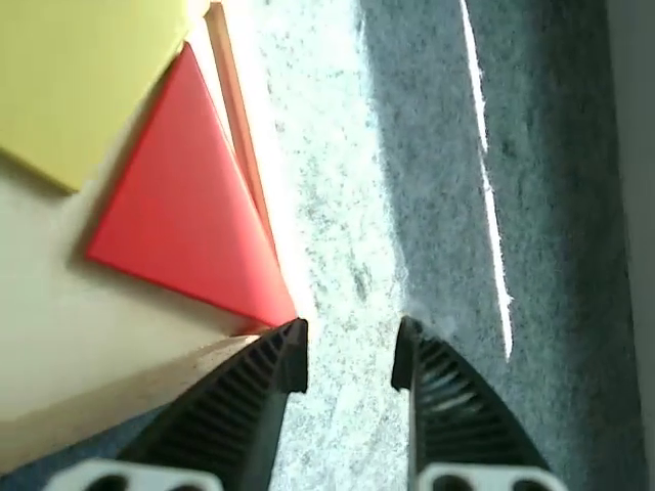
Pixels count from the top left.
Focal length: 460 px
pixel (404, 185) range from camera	201 millimetres.
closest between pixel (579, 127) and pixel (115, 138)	Pixel (115, 138).
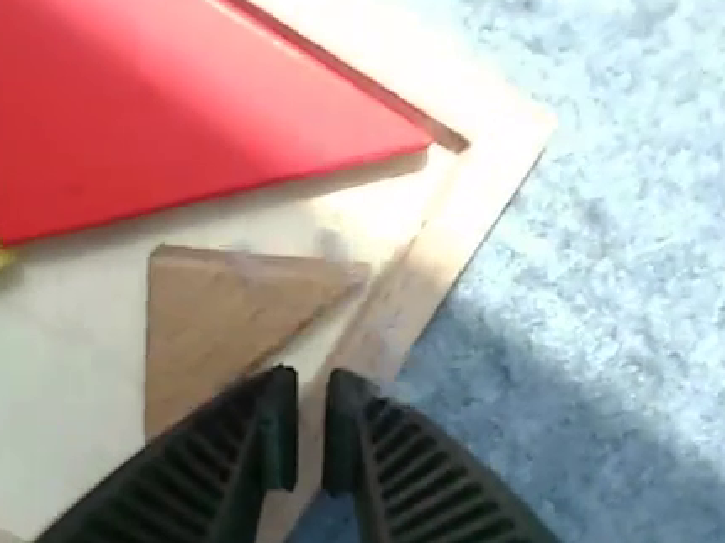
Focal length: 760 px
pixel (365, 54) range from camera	111 millimetres.
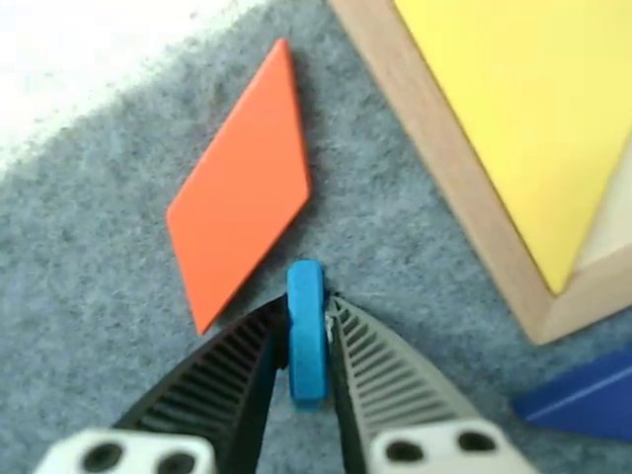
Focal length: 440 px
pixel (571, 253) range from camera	101 millimetres.
